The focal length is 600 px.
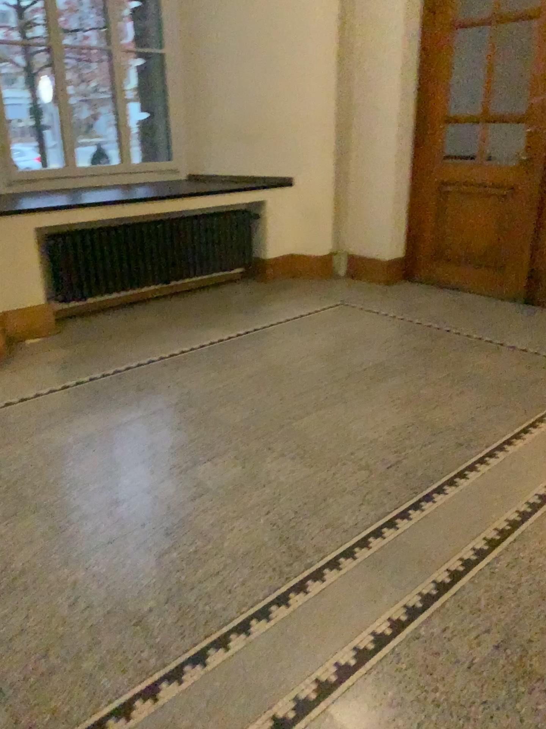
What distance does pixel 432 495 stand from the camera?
96.4 inches

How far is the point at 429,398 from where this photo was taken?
331 cm

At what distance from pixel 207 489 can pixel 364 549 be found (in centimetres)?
72

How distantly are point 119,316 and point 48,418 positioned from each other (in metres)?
1.73

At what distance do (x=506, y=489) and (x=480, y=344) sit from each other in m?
1.78

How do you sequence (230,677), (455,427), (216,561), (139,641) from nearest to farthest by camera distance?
1. (230,677)
2. (139,641)
3. (216,561)
4. (455,427)

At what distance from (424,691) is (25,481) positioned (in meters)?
1.81

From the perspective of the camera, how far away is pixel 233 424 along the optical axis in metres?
3.07

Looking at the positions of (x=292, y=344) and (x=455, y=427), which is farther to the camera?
(x=292, y=344)

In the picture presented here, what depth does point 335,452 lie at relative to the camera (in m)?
2.80

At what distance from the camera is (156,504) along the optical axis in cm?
244

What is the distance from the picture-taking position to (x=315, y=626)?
1830 millimetres

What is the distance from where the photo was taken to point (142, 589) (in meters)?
1.98

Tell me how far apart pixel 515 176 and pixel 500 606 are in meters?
3.76

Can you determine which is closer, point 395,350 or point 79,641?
point 79,641

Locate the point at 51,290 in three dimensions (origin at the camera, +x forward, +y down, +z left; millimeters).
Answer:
(4418, -485, 1622)

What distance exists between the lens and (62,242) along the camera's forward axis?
4398mm

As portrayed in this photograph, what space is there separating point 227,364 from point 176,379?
1.19 ft

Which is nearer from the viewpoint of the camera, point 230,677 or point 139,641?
point 230,677

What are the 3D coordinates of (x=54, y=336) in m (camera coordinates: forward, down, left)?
(4.35, -0.15, 1.58)

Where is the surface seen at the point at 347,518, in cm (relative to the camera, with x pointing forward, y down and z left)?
(233, 63, -29)

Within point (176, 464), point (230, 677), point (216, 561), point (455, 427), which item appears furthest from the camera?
point (455, 427)

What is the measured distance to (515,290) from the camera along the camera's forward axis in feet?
16.1
